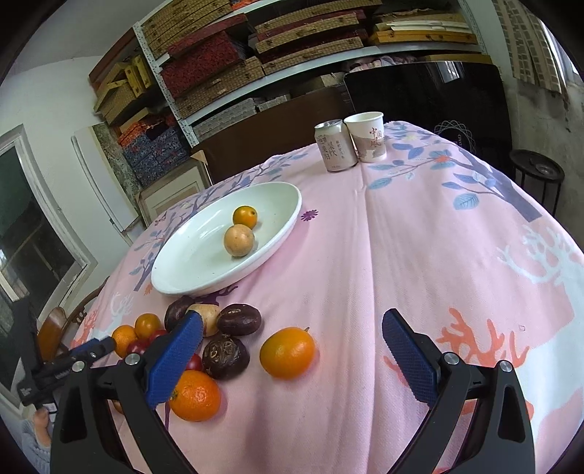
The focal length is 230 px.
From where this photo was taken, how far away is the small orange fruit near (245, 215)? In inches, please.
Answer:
12.2 in.
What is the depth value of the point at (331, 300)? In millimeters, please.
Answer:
190 mm.
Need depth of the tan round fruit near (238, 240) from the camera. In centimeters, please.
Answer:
27.0 cm.
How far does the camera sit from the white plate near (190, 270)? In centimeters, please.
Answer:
31.5 cm.
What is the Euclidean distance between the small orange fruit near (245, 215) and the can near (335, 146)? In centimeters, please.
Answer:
20.2 cm.
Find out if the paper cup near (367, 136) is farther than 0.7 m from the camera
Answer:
No.
